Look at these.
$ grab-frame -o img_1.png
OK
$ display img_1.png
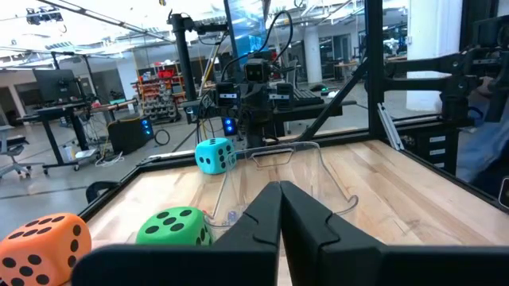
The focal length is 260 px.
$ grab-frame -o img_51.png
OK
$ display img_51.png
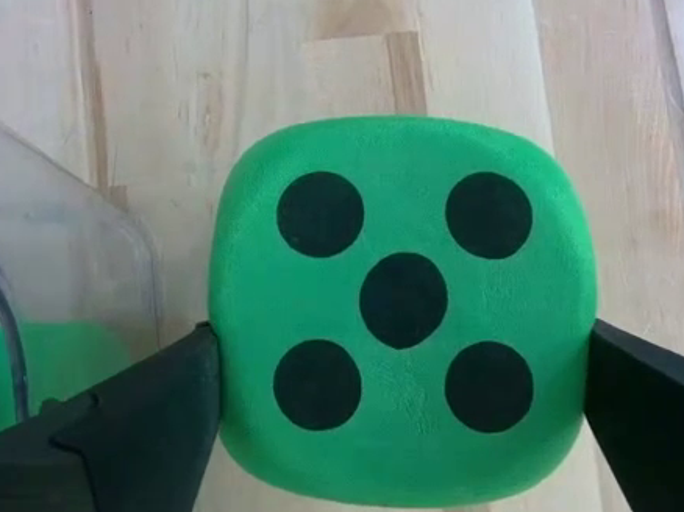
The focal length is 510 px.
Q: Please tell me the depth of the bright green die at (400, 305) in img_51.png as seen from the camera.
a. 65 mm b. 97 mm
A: b
